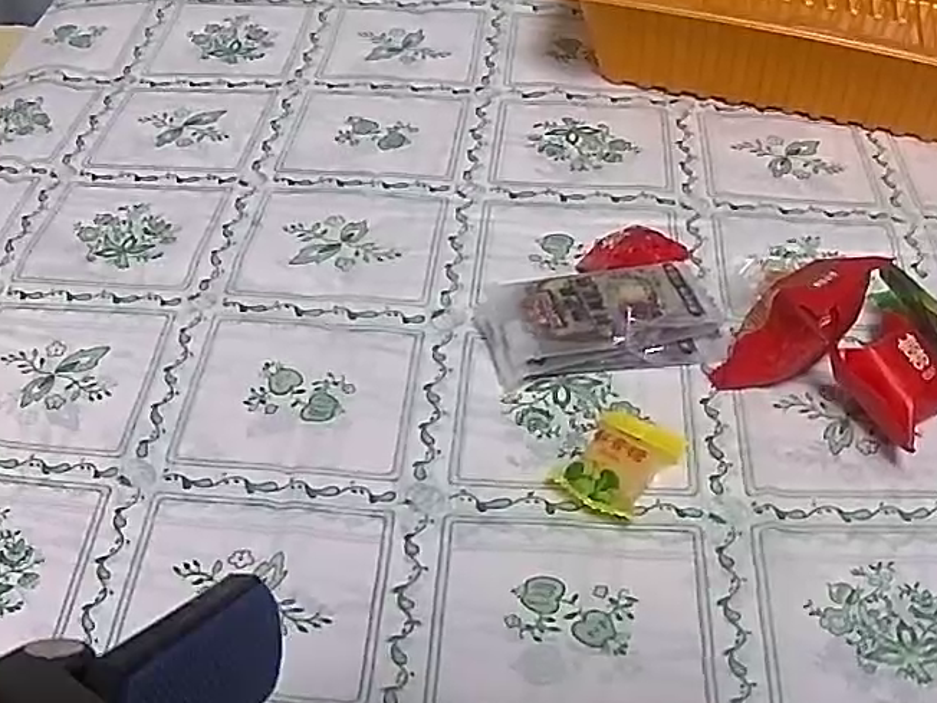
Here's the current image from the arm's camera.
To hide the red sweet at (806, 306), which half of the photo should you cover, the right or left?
Right
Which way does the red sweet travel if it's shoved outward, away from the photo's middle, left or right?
Right
